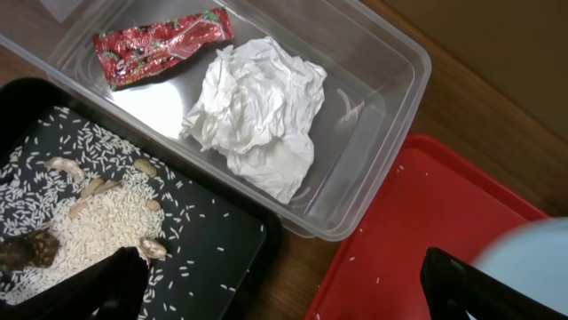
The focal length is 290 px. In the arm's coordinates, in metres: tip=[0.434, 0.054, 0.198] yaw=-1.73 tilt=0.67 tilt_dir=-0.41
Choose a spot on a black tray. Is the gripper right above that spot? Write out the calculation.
Black tray: pixel (245, 232)
Where the gripper would land: (242, 231)
Gap right in the picture ~ 0.002 m
Gap up in the picture ~ -0.002 m
Picture right, in the arm's axes = (cos(yaw), sin(yaw)) = (cos(-1.73), sin(-1.73)) = (-0.159, -0.987)
Picture up, in the arm's axes = (-sin(yaw), cos(yaw)) = (0.987, -0.159)
Move = gap right * picture right + gap up * picture up = 0.002 * (-0.159, -0.987) + (-0.002) * (0.987, -0.159) = (-0.002, -0.002) m
Target = tip + move = (0.434, 0.054) + (-0.002, -0.002) = (0.432, 0.052) m
Distance to move = sqrt((-0.002)**2 + (-0.002)**2) = 0.003 m
Lined up (within 0.02 m)? 0.003 < 0.02, so yes
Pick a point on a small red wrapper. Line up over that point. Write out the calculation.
Small red wrapper: pixel (140, 50)
Where the gripper would land: (242, 231)
Gap right in the picture ~ -0.110 m
Gap up in the picture ~ 0.177 m
Picture right, in the arm's axes = (cos(yaw), sin(yaw)) = (cos(-1.73), sin(-1.73)) = (-0.159, -0.987)
Picture up, in the arm's axes = (-sin(yaw), cos(yaw)) = (0.987, -0.159)
Move = gap right * picture right + gap up * picture up = -0.110 * (-0.159, -0.987) + 0.177 * (0.987, -0.159) = (0.192, 0.080) m
Target = tip + move = (0.434, 0.054) + (0.192, 0.080) = (0.626, 0.134) m
Distance to move = sqrt(0.192**2 + 0.080**2) = 0.208 m
Lined up already (within 0.02 m)? 0.208 >= 0.02, so no
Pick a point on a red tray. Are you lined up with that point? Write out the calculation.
Red tray: pixel (442, 207)
Where the gripper would land: (242, 231)
Gap right in the picture ~ 0.235 m
Gap up in the picture ~ 0.027 m
Picture right, in the arm's axes = (cos(yaw), sin(yaw)) = (cos(-1.73), sin(-1.73)) = (-0.159, -0.987)
Picture up, in the arm's axes = (-sin(yaw), cos(yaw)) = (0.987, -0.159)
Move = gap right * picture right + gap up * picture up = 0.235 * (-0.159, -0.987) + 0.027 * (0.987, -0.159) = (-0.011, -0.236) m
Target = tip + move = (0.434, 0.054) + (-0.011, -0.236) = (0.423, -0.182) m
Distance to move = sqrt((-0.011)**2 + (-0.236)**2) = 0.236 m
Lined up (within 0.02 m)? 0.236 >= 0.02, so no
